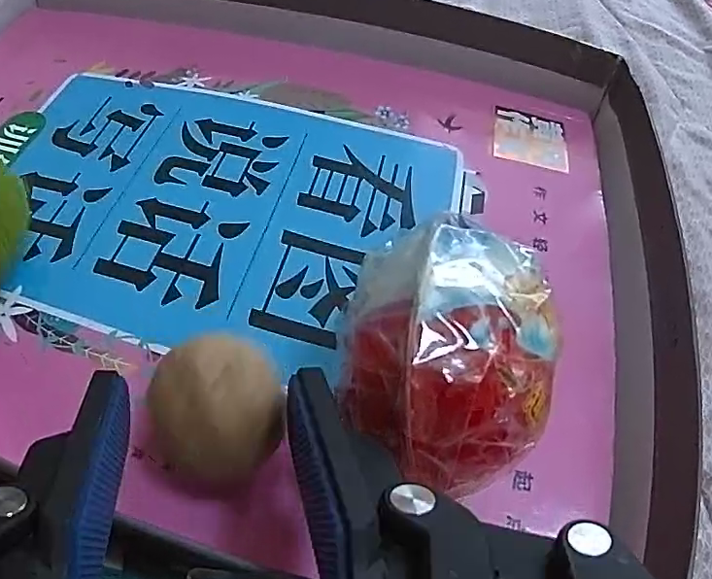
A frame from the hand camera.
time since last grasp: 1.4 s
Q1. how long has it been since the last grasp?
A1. it's been 1.4 seconds since the last grasp.

Q2. Depth of the point at column 214, row 409 from the viewer?
A2. 122 mm.

Q3. Out of the point at column 678, row 260 and the cellophane-wrapped red ball at column 453, row 351, which one is the farther away?
A3. The point at column 678, row 260.

Q4. Tell me how far it is between the point at column 214, row 409 and the pink book at column 44, row 59.
A4. 200 mm.

Q5. how far away is the shallow dark-rimmed tray at column 623, row 98 from the camera in this shot
A5. 226 mm.

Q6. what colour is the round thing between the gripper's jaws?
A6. it's a light brown or tan colour.

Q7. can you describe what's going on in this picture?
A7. a gripper is reaching into a shallow box, with its two jaws on either side of a round object. something round in shiny clear wrapping sits to the right, and part of another round thing shows at the left edge. under them is a printed surface with big chinese characters, and there's pale fabric outside the box.

